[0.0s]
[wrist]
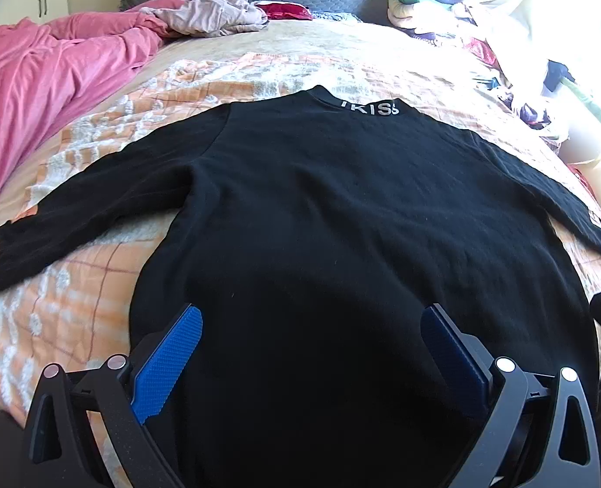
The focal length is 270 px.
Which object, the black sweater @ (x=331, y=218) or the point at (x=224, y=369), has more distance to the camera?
black sweater @ (x=331, y=218)
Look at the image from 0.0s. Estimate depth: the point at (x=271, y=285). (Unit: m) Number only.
0.162
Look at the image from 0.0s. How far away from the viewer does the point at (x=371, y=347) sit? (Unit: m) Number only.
0.143
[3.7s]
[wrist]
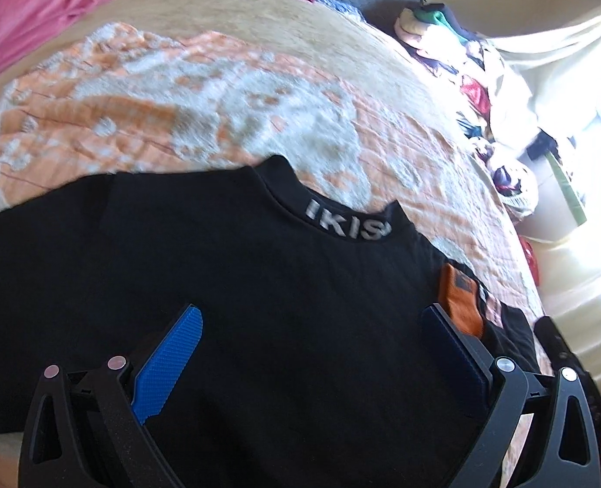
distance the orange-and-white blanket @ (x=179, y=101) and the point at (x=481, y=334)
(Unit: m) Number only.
0.382
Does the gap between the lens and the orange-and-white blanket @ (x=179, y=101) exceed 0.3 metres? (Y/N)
N
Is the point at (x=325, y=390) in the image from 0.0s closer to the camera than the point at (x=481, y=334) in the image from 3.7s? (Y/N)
Y
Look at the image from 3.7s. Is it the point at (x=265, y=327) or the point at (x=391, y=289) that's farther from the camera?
point at (x=391, y=289)
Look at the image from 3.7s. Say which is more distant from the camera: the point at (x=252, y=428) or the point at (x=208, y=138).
point at (x=208, y=138)
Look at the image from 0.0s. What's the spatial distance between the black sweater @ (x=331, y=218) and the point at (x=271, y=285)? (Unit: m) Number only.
0.076
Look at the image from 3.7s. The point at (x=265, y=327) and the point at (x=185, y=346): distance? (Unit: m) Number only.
0.071
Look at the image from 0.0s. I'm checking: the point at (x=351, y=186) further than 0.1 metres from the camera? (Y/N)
Y
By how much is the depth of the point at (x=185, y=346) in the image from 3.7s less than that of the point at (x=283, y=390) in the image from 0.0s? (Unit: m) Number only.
0.040
